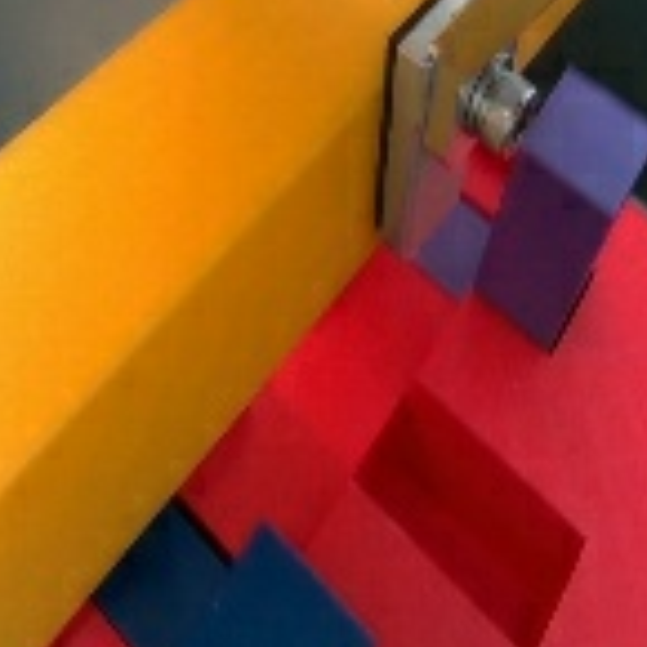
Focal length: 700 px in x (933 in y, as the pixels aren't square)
Q1. Could you check which is nearer to the camera, the point at (234, 524) or the point at (158, 470)?
A1. the point at (158, 470)

Q2. Looking at this photo, is the point at (515, 238) farther from the camera than the point at (149, 207)?
A2. yes

Q3. The point at (452, 220) vs the point at (461, 631), which is nearer the lens?
A3. the point at (461, 631)

Q4. please estimate depth for the point at (15, 417)
Use m.
A4. around 0.084 m

Q5. What is the true 3D distance from the point at (15, 417) to the point at (158, 470), in m?
A5. around 0.031 m

Q6. The point at (149, 207) to the point at (452, 220), how far, in m?
A6. around 0.183 m

